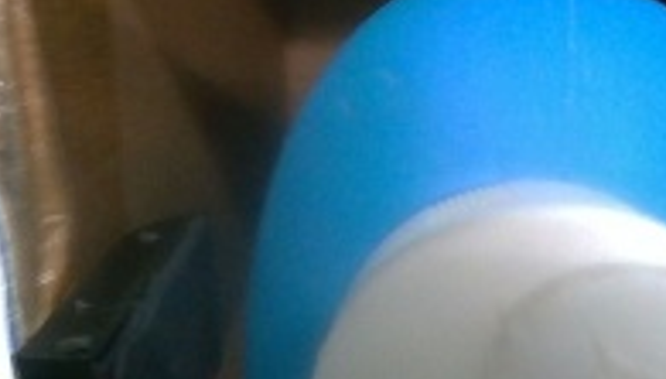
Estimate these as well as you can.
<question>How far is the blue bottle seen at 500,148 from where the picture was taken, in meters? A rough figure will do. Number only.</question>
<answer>0.07</answer>
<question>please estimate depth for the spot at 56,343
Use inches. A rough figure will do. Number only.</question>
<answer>3</answer>
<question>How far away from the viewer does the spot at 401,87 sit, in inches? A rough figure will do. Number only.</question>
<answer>3</answer>
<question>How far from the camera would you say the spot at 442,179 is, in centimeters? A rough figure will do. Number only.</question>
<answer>7</answer>
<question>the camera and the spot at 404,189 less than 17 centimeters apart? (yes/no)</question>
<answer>yes</answer>
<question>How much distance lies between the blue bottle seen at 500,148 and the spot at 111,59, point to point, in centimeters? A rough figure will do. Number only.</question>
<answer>5</answer>
